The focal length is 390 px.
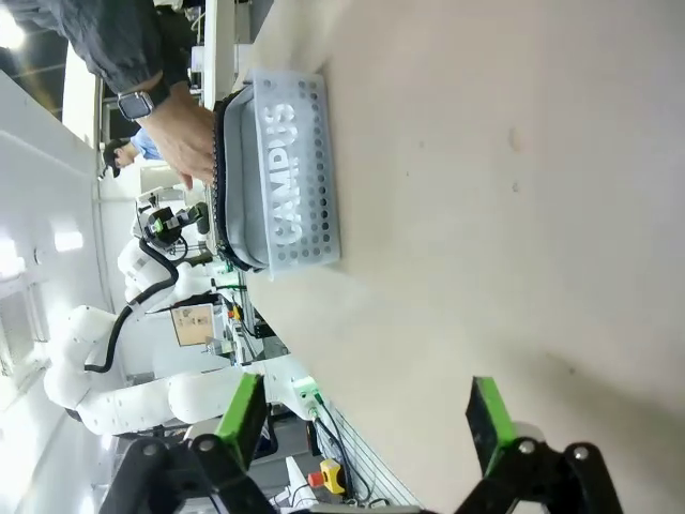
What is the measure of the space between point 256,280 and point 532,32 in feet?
2.772

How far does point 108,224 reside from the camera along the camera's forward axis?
4423mm

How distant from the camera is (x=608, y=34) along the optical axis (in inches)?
4.02

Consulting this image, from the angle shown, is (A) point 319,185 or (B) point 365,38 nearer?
(B) point 365,38

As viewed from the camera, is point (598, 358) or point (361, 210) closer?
point (598, 358)

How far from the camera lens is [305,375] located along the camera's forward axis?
90.6cm

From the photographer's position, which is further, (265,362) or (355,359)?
(265,362)

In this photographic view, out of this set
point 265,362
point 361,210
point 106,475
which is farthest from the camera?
point 106,475

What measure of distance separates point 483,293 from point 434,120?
0.347ft

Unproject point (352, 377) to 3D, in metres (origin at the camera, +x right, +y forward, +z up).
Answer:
(0.010, 0.409, -0.121)

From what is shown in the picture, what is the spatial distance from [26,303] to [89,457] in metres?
1.597

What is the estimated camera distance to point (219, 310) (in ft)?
9.642

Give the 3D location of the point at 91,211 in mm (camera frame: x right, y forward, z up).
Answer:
(-3252, 4220, 708)

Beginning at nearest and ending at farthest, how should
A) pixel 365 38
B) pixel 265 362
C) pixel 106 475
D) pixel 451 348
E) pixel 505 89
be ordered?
pixel 505 89, pixel 451 348, pixel 365 38, pixel 265 362, pixel 106 475

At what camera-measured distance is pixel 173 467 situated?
85mm

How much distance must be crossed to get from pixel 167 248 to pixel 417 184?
30.38 inches

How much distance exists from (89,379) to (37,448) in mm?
2232

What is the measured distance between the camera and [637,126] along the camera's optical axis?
4.07 inches

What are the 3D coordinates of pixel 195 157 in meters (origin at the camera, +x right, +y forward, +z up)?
(-0.193, 0.465, 0.141)

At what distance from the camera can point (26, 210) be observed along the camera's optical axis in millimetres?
2505

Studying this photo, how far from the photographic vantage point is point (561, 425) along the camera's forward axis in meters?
0.153

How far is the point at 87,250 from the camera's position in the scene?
12.994 ft

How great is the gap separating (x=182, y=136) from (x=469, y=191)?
1.257ft
